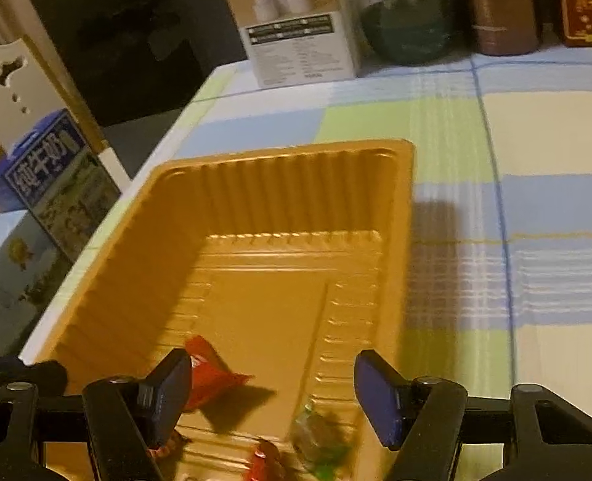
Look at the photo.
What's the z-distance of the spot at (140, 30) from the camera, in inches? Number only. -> 30.2
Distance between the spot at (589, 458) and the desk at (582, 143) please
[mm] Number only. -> 382
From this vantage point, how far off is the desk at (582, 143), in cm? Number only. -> 35.3
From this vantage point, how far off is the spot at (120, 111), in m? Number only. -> 0.921
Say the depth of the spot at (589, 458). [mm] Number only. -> 58
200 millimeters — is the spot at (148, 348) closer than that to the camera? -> No
